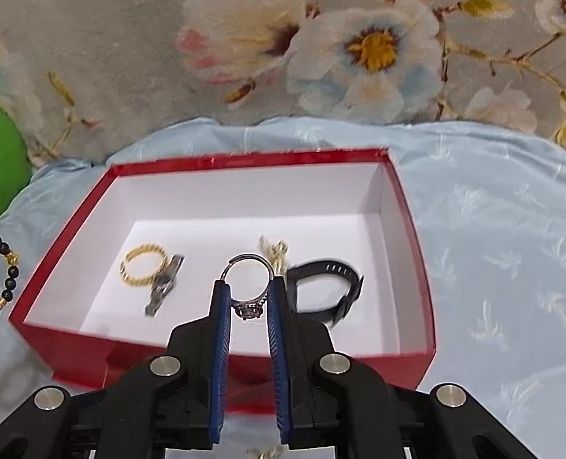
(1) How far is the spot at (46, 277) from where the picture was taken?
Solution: Estimated at 30.4 cm.
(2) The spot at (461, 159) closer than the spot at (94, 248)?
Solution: no
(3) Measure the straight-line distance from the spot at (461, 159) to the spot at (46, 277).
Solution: Straight line: 50.2 cm.
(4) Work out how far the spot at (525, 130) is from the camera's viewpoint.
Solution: Approximately 49.3 cm.
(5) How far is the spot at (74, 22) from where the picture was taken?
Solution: Around 41.4 cm.
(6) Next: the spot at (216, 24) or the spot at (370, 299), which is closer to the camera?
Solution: I'd say the spot at (370, 299).
